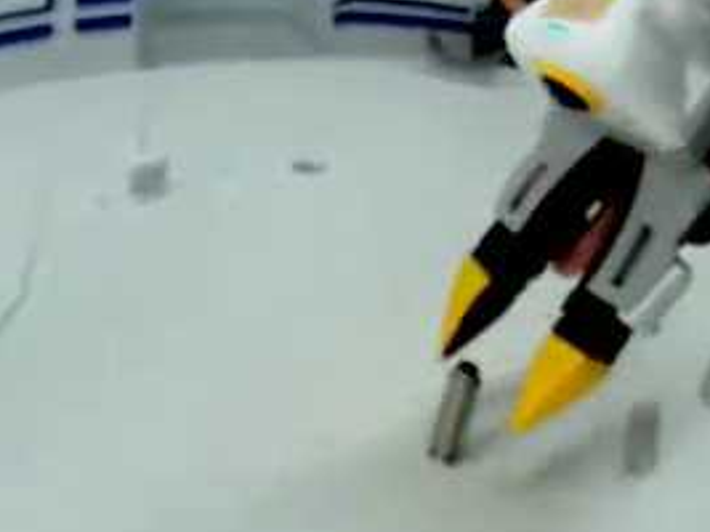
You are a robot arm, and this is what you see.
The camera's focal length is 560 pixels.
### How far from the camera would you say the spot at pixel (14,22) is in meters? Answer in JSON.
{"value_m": 1.632}

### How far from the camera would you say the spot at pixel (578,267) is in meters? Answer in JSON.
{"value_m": 0.247}

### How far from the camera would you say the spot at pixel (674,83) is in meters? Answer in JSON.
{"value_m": 0.155}

